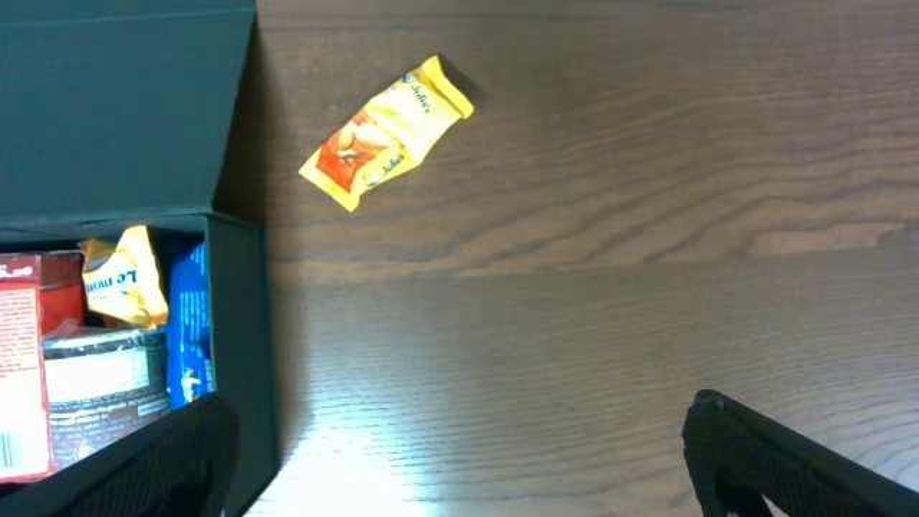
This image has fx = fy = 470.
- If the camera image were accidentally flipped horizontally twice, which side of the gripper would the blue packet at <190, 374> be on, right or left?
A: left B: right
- A: left
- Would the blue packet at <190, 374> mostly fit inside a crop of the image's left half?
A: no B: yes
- B: yes
